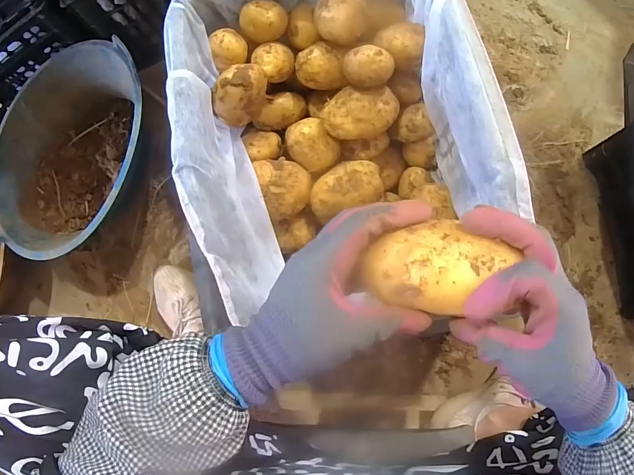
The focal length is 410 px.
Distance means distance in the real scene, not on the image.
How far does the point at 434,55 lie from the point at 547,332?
1.159 ft

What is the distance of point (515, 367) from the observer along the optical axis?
22.4 cm

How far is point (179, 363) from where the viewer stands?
24.8 centimetres

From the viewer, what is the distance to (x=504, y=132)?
393mm

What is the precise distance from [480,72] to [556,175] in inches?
13.87

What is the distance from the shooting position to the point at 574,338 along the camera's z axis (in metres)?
0.21

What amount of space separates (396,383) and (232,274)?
371mm

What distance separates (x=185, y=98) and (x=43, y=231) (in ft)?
1.57

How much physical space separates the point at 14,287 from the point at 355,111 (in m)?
0.87

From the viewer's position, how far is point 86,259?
74.9cm

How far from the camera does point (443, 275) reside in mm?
237

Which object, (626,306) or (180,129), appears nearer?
(180,129)

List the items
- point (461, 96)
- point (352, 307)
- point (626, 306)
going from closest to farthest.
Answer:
point (352, 307)
point (461, 96)
point (626, 306)

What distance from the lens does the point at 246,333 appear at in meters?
0.26

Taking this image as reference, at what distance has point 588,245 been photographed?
0.63 m

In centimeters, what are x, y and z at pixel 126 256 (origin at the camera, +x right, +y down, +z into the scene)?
(-38.5, 3.0, 76.1)

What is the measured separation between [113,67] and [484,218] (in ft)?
2.41

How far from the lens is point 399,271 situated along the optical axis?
0.808 feet

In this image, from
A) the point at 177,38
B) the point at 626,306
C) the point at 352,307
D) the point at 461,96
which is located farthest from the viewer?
the point at 626,306

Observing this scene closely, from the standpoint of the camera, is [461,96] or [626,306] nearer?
[461,96]

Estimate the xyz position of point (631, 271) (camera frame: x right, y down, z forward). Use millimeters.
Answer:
(556, 49, 572)

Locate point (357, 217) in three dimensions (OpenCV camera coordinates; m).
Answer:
(0.025, -0.012, 0.254)

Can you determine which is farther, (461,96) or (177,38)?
(177,38)
